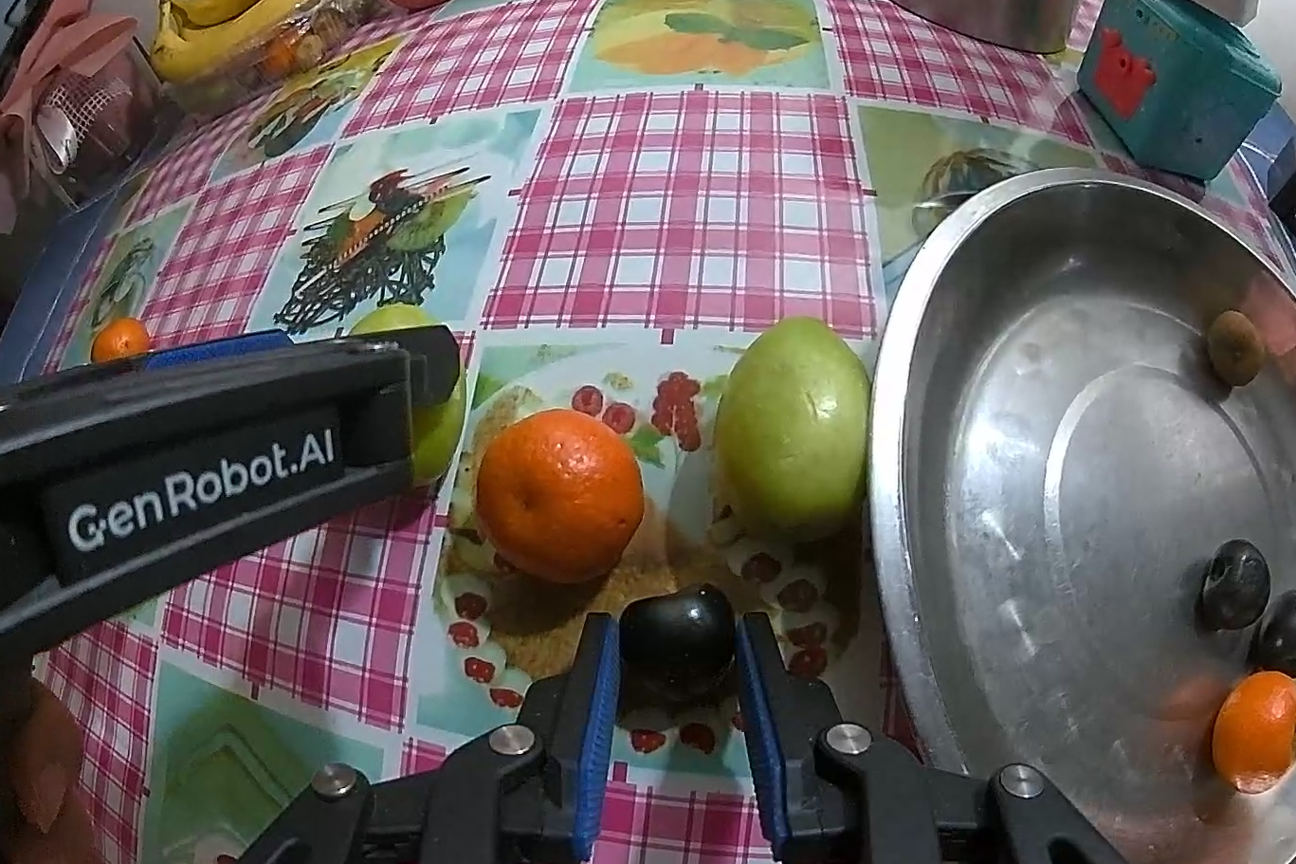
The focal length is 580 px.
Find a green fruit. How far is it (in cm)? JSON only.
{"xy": [792, 422], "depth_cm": 11.6}
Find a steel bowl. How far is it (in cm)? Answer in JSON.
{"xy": [1065, 460], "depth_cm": 14.1}
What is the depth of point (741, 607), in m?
0.140
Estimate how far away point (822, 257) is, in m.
0.170
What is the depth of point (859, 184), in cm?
17.8
